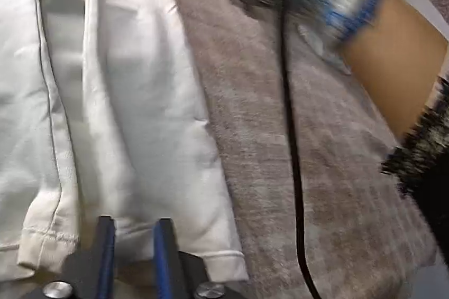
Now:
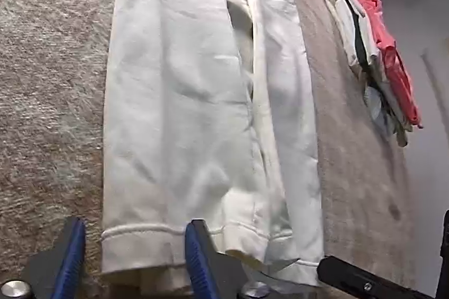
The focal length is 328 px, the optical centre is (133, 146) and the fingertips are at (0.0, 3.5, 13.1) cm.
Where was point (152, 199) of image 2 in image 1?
out of view
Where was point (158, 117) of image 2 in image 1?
out of view
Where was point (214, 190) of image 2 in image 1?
[17, 198]
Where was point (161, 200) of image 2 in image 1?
out of view
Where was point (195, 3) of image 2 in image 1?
[0, 8]
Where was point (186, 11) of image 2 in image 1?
out of view
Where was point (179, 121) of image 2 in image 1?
out of view
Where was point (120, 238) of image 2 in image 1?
out of view
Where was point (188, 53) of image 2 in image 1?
out of view
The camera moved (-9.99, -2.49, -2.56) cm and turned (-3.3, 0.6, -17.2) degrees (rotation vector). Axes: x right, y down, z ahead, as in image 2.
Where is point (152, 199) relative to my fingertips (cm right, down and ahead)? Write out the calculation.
In image 1: out of view, so can't triangulate
Depth: about 12.8 cm
Right of the camera = (x - centre x) * depth / focal length = (152 - 133) * 12.8 / 328 = 0.7 cm
Down from the camera = (y - centre y) * depth / focal length = (199 - 146) * 12.8 / 328 = 2.1 cm
From the fingertips = (right, down, depth) - fingertips = (0.7, 2.1, 12.8) - (0.0, 3.5, 13.1) = (0.7, -1.4, -0.3) cm
Between the fingers? maybe
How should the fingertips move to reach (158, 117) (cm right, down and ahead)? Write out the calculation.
In image 1: out of view, so can't triangulate
Depth: about 15.0 cm
Right of the camera = (x - centre x) * depth / focal length = (158 - 133) * 15.0 / 328 = 1.1 cm
Down from the camera = (y - centre y) * depth / focal length = (117 - 146) * 15.0 / 328 = -1.3 cm
From the fingertips = (right, down, depth) - fingertips = (1.1, -1.3, 15.0) - (0.0, 3.5, 13.1) = (1.1, -4.8, 1.9) cm
Between the fingers? no
